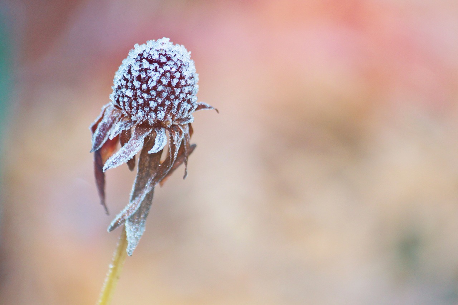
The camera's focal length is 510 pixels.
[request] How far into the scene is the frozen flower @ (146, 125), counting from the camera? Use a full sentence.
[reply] From where the picture was taken, the frozen flower @ (146, 125) is about 0.085m away.
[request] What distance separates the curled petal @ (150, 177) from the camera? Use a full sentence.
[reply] The distance between the lens and the curled petal @ (150, 177) is 0.086m.
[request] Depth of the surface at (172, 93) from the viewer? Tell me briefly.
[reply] The surface at (172, 93) is at a depth of 0.085m.
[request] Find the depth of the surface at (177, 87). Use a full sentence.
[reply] In camera coordinates, the surface at (177, 87) has a depth of 0.085m.
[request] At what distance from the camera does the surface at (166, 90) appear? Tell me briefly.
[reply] From the lens, the surface at (166, 90) is about 0.084m away.
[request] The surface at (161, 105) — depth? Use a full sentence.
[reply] Seen from the camera, the surface at (161, 105) lies at a depth of 0.083m.
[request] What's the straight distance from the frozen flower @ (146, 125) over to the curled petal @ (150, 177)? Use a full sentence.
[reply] In the real scene, the frozen flower @ (146, 125) and the curled petal @ (150, 177) are separated by 0.009m, point to point.
